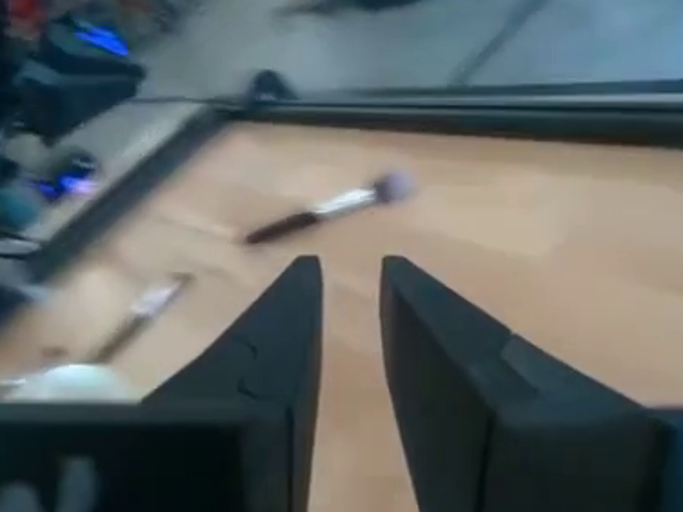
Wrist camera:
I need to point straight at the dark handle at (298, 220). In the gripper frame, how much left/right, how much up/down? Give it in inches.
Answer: Left 0.3 inches, down 5.4 inches
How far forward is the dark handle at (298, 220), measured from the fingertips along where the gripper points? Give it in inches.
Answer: 14.0 inches
